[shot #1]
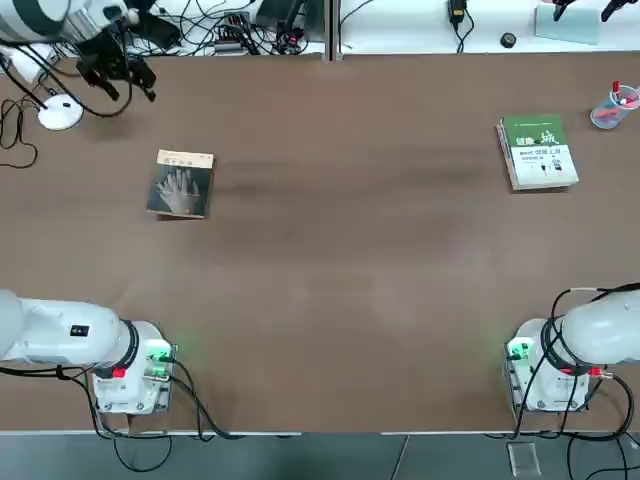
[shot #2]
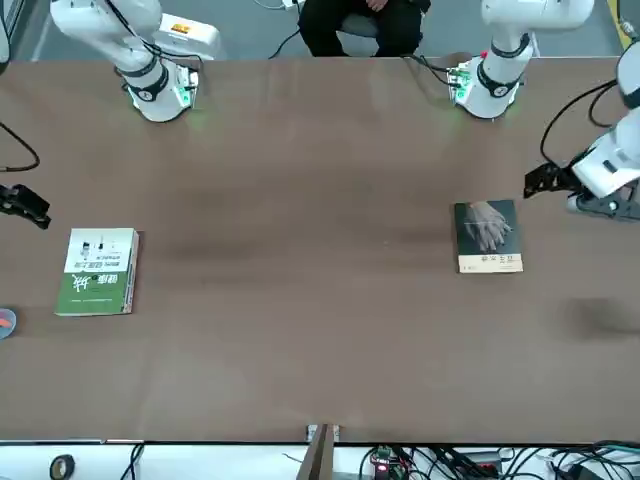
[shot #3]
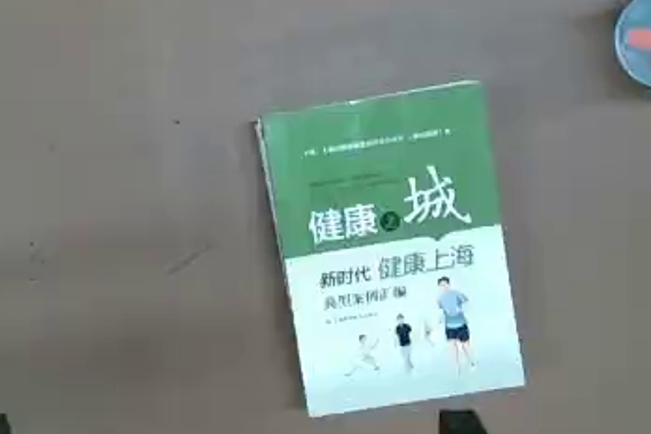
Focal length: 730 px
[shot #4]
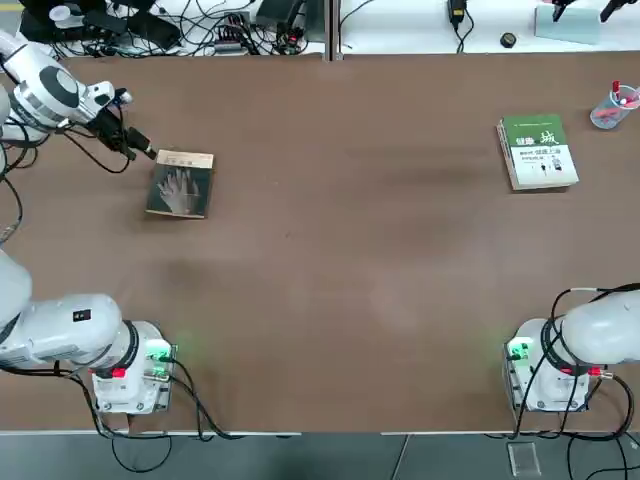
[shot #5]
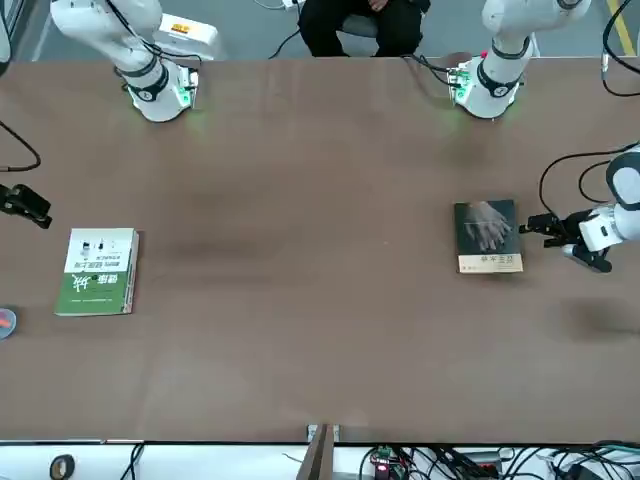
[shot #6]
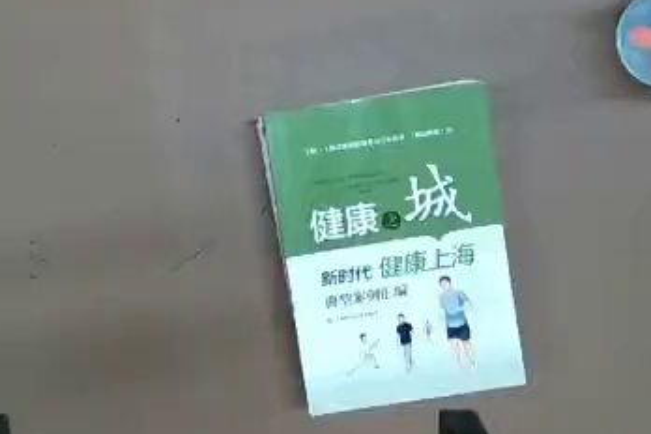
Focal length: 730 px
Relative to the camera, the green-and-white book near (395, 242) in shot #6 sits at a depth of 56.3 cm.
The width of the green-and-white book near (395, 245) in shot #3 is 17.4 cm.
